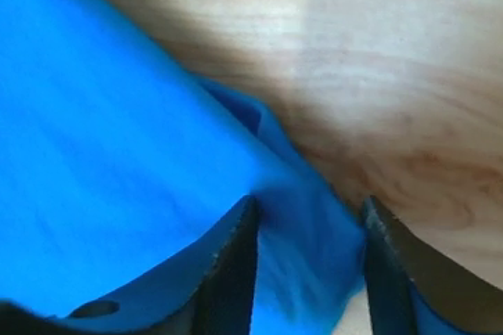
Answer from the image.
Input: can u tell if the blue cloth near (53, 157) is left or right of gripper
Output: left
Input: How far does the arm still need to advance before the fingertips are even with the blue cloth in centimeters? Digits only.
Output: 3.2
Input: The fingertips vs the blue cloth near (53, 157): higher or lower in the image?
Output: lower
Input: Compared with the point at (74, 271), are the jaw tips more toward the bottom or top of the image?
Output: top
